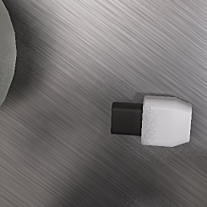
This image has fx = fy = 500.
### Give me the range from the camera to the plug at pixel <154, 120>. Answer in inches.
That's 7.1 inches.

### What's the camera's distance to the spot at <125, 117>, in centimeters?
It's roughly 18.3 centimeters from the lens.

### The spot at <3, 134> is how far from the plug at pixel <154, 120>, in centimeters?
approx 6.2 centimeters

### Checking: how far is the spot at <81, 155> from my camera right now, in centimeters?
Maybe 19.8 centimeters.

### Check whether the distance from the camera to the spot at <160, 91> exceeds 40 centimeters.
No

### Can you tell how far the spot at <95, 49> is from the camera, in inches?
Somewhere near 7.4 inches.

